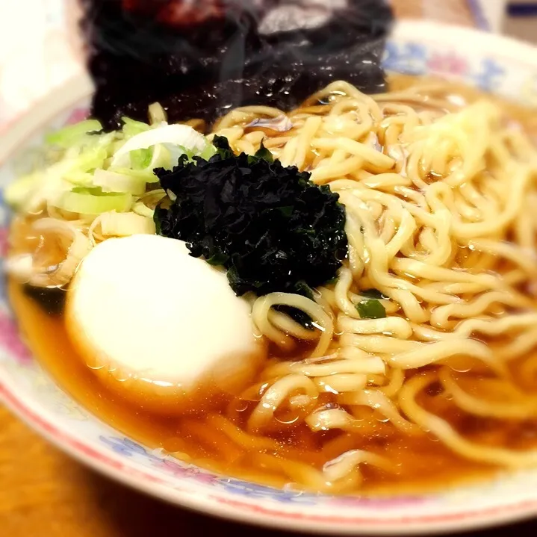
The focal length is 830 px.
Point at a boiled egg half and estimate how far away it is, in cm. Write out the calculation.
Location: (160, 324)
Edge pixels: (78, 269), (250, 381)
Apparent size = √((250 - 78)² + (381 - 269)²) = 205 px
Physical size ≈ 5.2 cm
Depth = focal length · physical size / apparent size = 830 · 5.2 / 205 = 21.1 cm
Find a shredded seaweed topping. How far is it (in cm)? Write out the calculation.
Location: (255, 220)
Edge pixels: (154, 171), (343, 258)
Apparent size = √((343 - 154)² + (258 - 171)²) = 208 px
Physical size ≈ 5.5 cm
Depth = focal length · physical size / apparent size = 830 · 5.5 / 208 = 21.9 cm
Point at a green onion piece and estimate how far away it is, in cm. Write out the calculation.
Location: (94, 202)
Edge pixels: (57, 201), (131, 202)
Apparent size = √((131 - 57)² + (202 - 201)²) = 74 px
Physical size ≈ 2.1 cm
Depth = focal length · physical size / apparent size = 830 · 2.1 / 74 = 23.6 cm
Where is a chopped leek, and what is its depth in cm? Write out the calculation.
Location: (163, 138)
Edge pixels: (113, 155), (204, 136)
Apparent size = √((204 - 113)² + (155 - 136)²) = 93 px
Physical size ≈ 2.7 cm
Depth = focal length · physical size / apparent size = 830 · 2.7 / 93 = 24.1 cm
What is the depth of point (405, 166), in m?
0.26
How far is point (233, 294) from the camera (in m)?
0.21
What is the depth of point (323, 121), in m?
0.28
